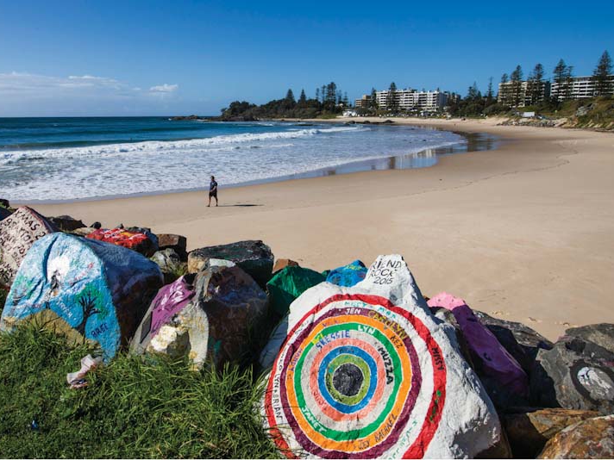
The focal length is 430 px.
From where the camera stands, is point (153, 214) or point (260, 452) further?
point (153, 214)

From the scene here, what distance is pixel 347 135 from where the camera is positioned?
53113 millimetres

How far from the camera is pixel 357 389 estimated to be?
8.60 feet

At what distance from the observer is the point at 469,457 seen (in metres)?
2.33

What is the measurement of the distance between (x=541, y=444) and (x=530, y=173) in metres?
18.7

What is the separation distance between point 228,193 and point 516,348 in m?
13.7

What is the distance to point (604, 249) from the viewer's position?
807cm

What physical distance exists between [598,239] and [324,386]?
8265 mm

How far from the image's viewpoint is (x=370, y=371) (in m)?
2.66

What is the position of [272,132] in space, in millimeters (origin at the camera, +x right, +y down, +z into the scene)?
(-4971, -14319, 63165)

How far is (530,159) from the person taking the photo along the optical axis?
24.2 meters

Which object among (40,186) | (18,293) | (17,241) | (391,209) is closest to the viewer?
(18,293)

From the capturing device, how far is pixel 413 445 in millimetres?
2354

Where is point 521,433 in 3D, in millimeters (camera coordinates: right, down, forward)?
(1251, 1190, 2519)

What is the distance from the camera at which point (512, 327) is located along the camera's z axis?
421 centimetres

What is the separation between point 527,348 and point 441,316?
42.4 inches

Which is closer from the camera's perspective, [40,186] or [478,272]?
[478,272]

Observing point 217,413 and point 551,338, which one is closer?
point 217,413

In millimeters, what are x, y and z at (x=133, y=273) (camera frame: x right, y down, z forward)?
(-1498, 375, 3728)

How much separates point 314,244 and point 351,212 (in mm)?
3162

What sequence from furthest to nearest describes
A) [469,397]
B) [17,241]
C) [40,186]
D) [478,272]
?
[40,186] → [478,272] → [17,241] → [469,397]

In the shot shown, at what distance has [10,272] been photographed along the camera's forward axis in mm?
4542

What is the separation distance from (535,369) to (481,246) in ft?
18.7
